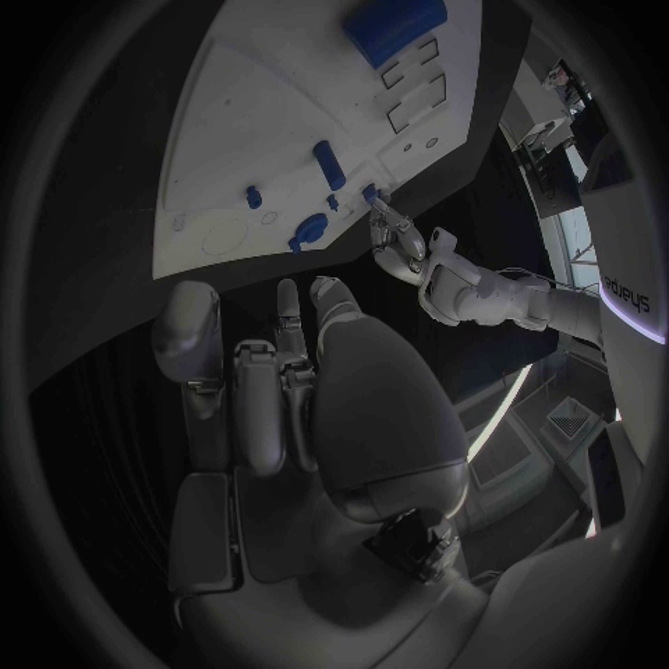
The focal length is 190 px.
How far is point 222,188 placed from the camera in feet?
0.406

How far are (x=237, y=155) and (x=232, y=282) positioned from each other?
25.6 cm

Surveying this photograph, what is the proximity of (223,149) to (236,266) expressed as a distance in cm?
21.4

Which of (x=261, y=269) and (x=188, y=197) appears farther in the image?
(x=261, y=269)

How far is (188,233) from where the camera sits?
154 millimetres

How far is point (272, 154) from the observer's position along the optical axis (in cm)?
12.3

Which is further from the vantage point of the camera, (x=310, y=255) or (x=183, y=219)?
(x=310, y=255)

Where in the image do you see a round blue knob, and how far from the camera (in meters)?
(310, 230), 0.297 meters

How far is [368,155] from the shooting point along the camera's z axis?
198 mm

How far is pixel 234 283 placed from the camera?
1.124ft

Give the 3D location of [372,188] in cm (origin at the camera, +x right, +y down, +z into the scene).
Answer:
(6.9, -18.9, 26.6)

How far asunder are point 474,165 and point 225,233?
0.647 metres

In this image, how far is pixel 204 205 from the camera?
0.412 ft

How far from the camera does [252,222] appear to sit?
0.210 m

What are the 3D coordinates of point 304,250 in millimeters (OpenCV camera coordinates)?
(-57, -150, 404)

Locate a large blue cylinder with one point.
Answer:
(395, 27)

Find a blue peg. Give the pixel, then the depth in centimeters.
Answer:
[329,163], 14.1 centimeters

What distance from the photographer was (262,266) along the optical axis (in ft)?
1.171

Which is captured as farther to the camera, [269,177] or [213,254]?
[213,254]

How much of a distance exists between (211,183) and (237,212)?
6.8cm
